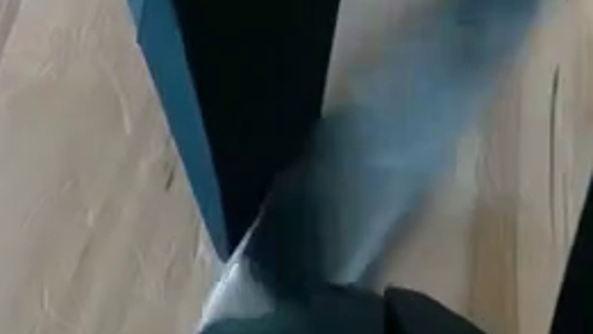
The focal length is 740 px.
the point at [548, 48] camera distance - 0.12 metres
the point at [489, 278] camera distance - 0.11 metres
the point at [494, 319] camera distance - 0.10 metres
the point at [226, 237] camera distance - 0.10 metres
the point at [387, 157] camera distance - 0.11 metres
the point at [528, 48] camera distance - 0.12 metres
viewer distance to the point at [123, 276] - 0.10 metres
